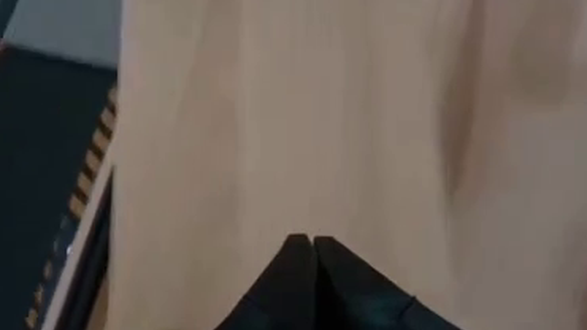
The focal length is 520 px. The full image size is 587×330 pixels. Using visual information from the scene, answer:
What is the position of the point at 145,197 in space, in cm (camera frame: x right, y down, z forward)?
(-9.0, 2.0, 30.6)

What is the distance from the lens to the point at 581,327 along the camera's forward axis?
15.41 inches

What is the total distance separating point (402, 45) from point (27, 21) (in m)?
1.499

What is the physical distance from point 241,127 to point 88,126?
1161mm

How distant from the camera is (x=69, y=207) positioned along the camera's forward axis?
1297mm

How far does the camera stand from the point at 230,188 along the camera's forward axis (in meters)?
0.301

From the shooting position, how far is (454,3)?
47.0cm

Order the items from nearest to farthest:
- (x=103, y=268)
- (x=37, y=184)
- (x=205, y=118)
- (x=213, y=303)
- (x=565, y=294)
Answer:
(x=213, y=303) → (x=205, y=118) → (x=565, y=294) → (x=103, y=268) → (x=37, y=184)

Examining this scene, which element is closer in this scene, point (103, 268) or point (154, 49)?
point (154, 49)

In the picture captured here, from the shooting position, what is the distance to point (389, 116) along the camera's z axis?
0.982 ft

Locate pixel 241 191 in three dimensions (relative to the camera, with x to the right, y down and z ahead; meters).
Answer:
(-0.031, 0.015, 0.300)

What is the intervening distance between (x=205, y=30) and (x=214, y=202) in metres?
0.112

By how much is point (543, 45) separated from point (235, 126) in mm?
295

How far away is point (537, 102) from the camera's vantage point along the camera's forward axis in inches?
17.22

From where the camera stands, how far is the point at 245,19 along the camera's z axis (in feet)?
1.073

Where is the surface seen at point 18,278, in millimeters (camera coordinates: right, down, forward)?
(-701, 288, 1265)

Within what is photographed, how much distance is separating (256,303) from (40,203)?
1400 mm

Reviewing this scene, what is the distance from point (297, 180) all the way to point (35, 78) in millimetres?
1342

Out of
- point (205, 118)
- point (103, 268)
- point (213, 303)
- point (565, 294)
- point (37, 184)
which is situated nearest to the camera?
point (213, 303)

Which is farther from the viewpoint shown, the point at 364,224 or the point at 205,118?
the point at 205,118

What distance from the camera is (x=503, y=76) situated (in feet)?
1.466

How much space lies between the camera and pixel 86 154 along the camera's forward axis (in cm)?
132.5

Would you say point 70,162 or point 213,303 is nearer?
point 213,303
